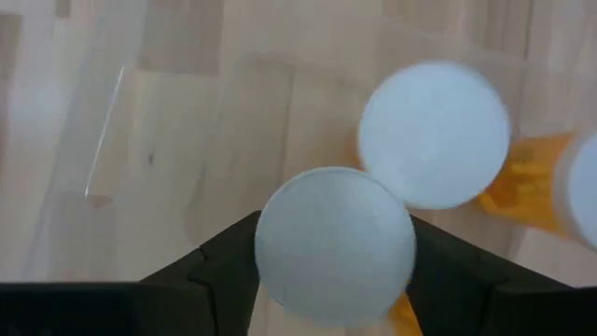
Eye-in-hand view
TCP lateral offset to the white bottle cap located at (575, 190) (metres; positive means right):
0.073
